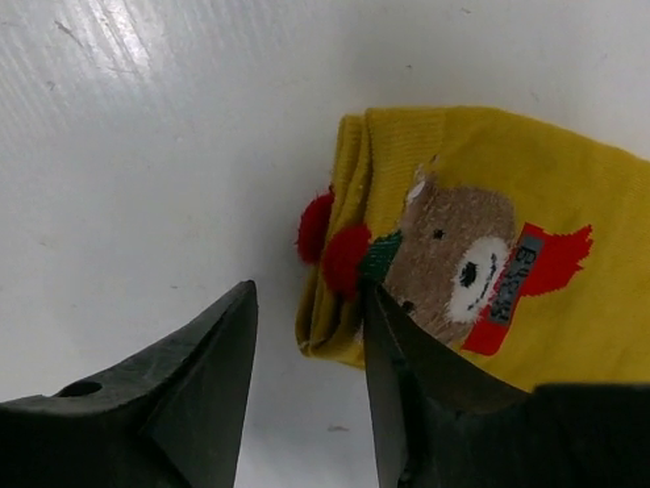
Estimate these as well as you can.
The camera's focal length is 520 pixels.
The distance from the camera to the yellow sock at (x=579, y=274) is 15 cm.
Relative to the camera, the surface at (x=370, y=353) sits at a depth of 13 cm.
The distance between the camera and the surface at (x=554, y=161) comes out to 14 cm.
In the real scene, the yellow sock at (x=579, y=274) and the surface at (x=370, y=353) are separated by 7 cm, point to point.
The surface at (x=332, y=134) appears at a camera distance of 14 cm.
